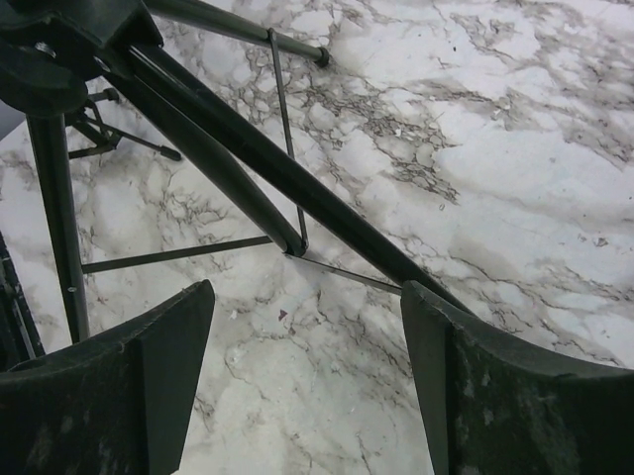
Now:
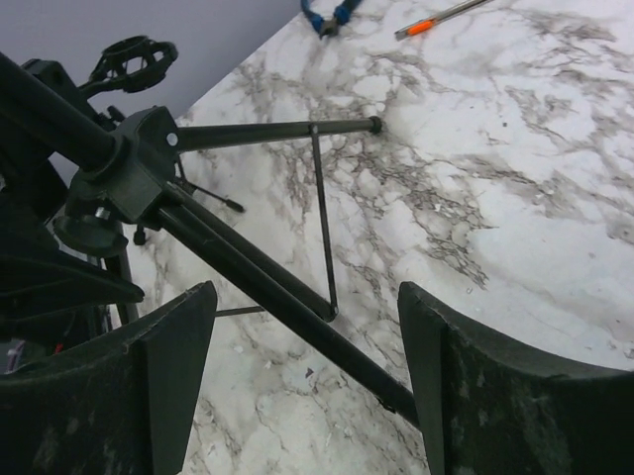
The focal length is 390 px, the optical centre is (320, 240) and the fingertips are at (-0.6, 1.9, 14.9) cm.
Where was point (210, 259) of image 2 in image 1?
[206, 121]
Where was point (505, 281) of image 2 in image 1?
[476, 194]
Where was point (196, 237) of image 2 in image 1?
[183, 87]
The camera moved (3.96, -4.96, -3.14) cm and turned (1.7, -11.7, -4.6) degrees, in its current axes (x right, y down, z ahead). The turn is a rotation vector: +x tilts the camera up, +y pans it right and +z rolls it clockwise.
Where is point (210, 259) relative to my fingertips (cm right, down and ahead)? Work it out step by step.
Match in image 1: (206, 121)
Lens distortion: small
Without the rotation = (206, 121) rotated by (-1.7, 11.7, 4.6) degrees = (298, 132)
Parallax in y = 132 - 259 = -127 px
Pixels from centre = 132 - 240 = -108 px
Depth = (focal length * move down - pixels from centre * move ahead) / parallax = (390 * (-4.96) - (-108) * (-3.14)) / (-127) = (-1934.4 - 339.12) / (-127) = -2273.52 / (-127) = 17.9 cm
Right of the camera = (x - centre x) * depth / focal length = (210 - 320) * 17.9 / 390 = -5.0 cm
Down from the camera = (y - centre y) * depth / focal length = (259 - 240) * 17.9 / 390 = 0.9 cm
From the fingertips = (right, down, depth) - fingertips = (-5.0, 0.9, 17.9) - (-0.6, 1.9, 14.9) = (-4.4, -1.0, 3.0) cm
Between the fingers? no
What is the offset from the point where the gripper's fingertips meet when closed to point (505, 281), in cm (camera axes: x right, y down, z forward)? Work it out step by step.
Match in image 1: (476, 194)
Lens distortion: small
Without the rotation = (476, 194) rotated by (-1.7, 11.7, 4.6) degrees = (581, 219)
Parallax in x = 581 - 505 = 76 px
Pixels from centre = 581 - 320 = 261 px
Depth = (focal length * move right - pixels from centre * move ahead) / parallax = (390 * 3.96 - 261 * (-3.14)) / 76 = (1544.4 - (-819.54)) / 76 = 2363.94 / 76 = 31.1 cm
Right of the camera ~ 14.9 cm
Down from the camera ~ 3.3 cm
From the fingertips = (right, down, depth) - fingertips = (14.9, 3.3, 31.1) - (-0.6, 1.9, 14.9) = (15.5, 1.4, 16.2) cm
Between the fingers? no
